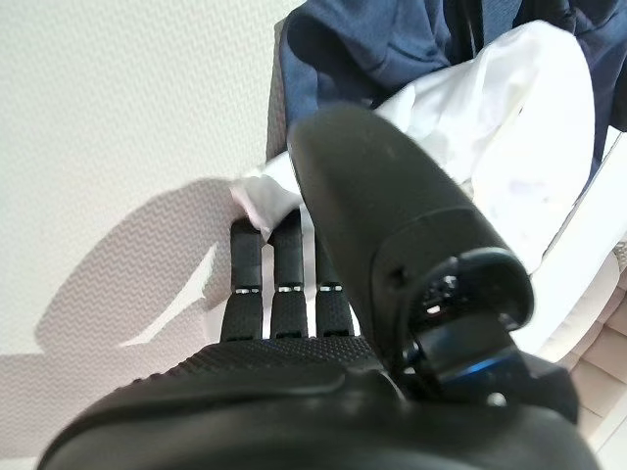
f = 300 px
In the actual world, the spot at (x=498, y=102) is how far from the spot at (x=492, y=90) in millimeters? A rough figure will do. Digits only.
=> 5
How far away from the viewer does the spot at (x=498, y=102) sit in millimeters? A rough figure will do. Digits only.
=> 122
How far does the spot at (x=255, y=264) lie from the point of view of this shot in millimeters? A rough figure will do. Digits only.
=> 129
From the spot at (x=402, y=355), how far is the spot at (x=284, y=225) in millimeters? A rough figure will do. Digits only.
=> 89
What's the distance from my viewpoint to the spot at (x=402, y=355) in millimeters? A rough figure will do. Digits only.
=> 52
